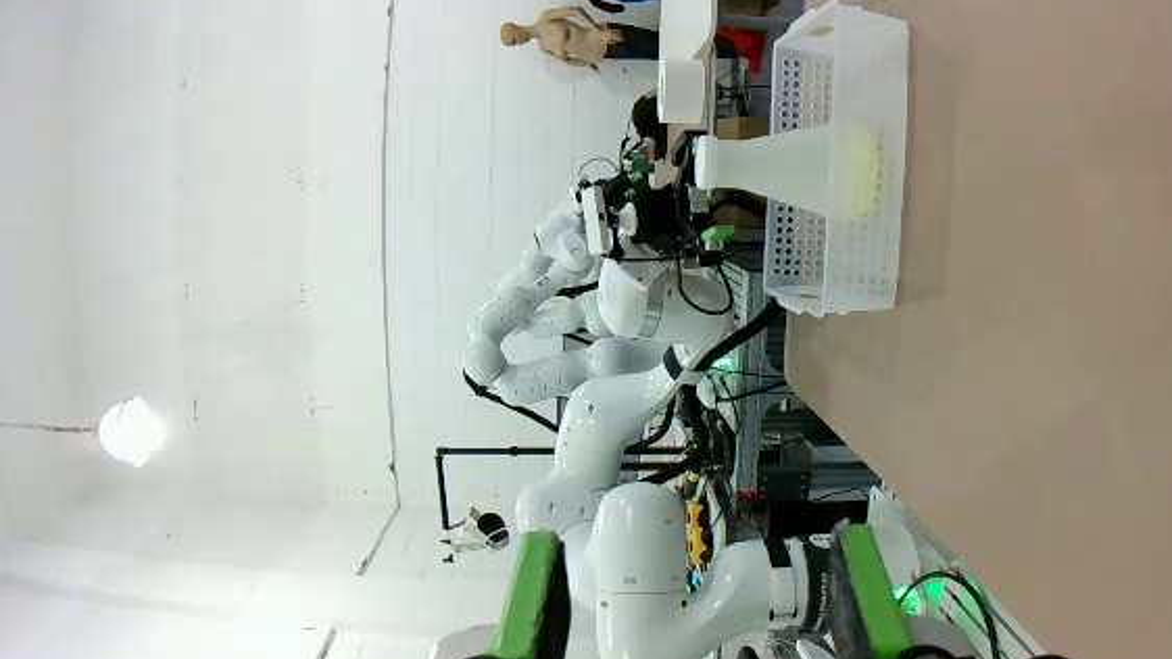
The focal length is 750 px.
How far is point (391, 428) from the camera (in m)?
4.85
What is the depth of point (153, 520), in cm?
415.6
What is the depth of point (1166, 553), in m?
0.32
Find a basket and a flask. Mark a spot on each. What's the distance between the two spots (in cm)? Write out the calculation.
Basket: pixel (835, 280), depth ≈ 70.1 cm
Flask: pixel (780, 165), depth ≈ 70.7 cm
Gap across the image ≈ 12.3 cm
Depth gap = 70.7 - 70.1 = 0.6 cm
Distance = sqrt(gap across the image^2 + depth gap^2) = sqrt(12.3^2 + 0.6^2) = 12.3 cm
